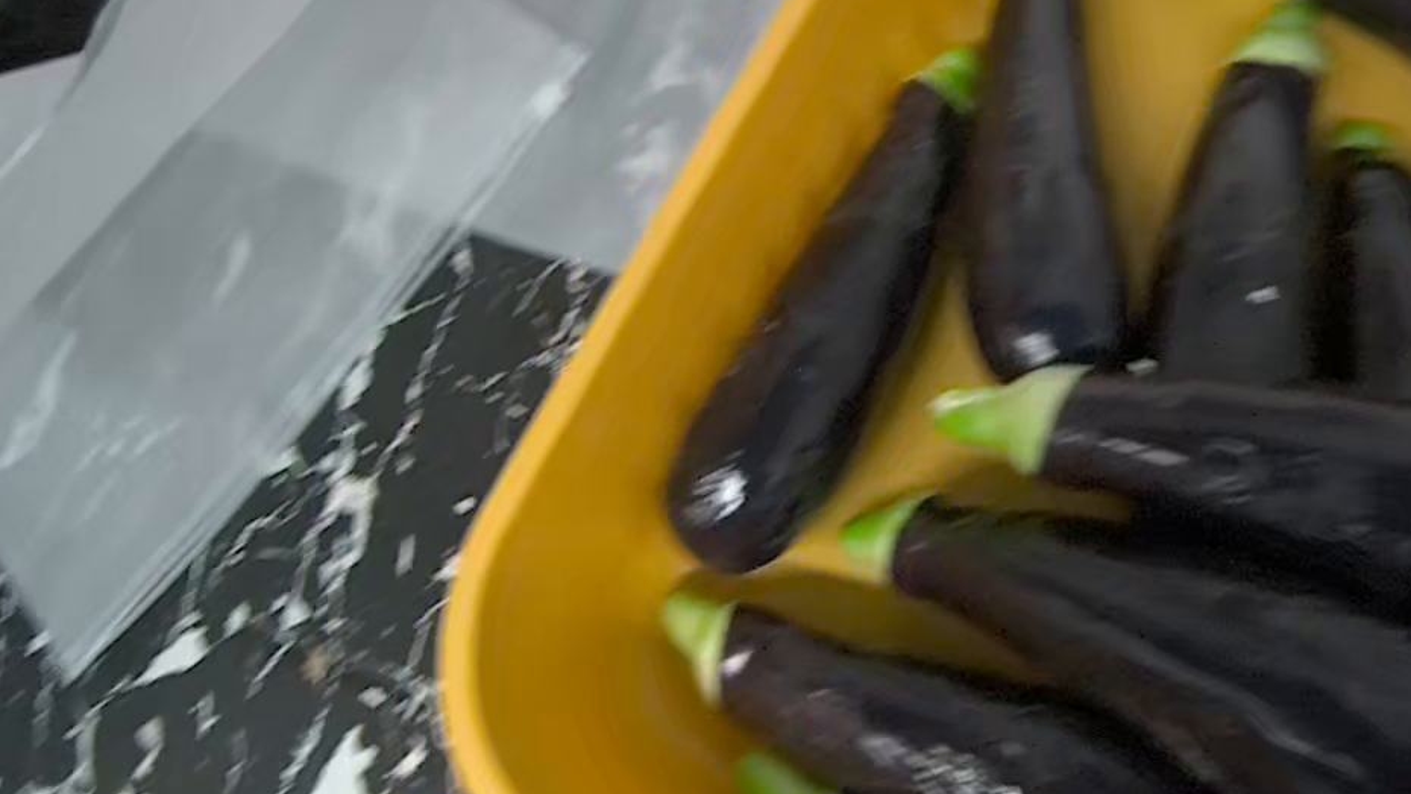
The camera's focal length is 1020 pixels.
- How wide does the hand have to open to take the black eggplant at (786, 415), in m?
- ~0.035 metres
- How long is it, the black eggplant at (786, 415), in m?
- ~0.134 metres
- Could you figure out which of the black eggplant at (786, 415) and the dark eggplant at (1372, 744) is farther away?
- The black eggplant
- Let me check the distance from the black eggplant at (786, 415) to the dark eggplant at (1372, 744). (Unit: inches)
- ~5.5 inches
